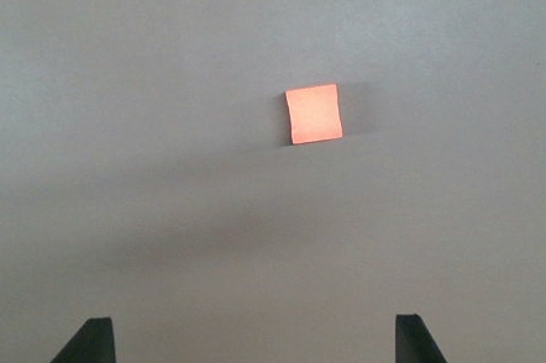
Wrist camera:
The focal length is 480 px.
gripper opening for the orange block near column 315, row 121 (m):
0.059
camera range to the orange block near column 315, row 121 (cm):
57.1
